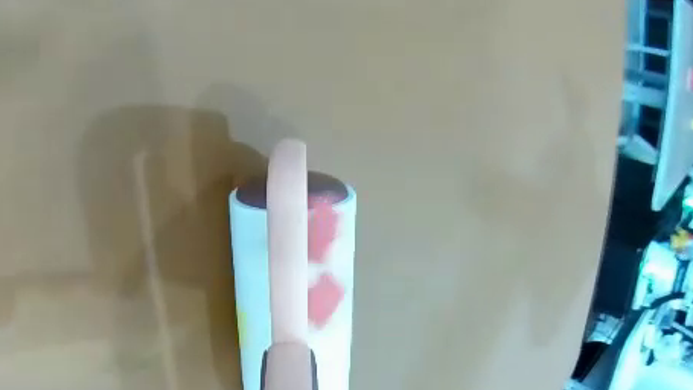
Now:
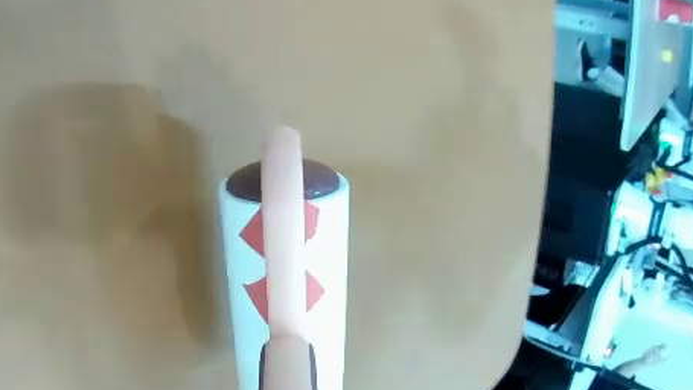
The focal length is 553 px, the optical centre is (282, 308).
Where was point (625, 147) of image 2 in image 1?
[656, 207]
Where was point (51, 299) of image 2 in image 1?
[356, 232]
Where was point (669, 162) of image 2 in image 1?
[692, 225]
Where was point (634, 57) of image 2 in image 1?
[668, 123]
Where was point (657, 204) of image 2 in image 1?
[681, 262]
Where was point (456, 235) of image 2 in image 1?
[552, 253]
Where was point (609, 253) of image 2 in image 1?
[635, 307]
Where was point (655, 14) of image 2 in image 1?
[688, 84]
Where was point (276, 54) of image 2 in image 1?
[486, 92]
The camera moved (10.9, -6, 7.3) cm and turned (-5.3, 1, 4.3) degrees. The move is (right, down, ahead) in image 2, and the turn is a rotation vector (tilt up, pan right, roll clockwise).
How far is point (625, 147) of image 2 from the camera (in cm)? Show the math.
In image 1: (656, 207)
Lens distortion: too large to triangulate
Depth by eye ≈ 111.3 cm
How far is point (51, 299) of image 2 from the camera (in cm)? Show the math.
In image 1: (356, 232)
Lens distortion: too large to triangulate
Depth by eye ≈ 18.4 cm
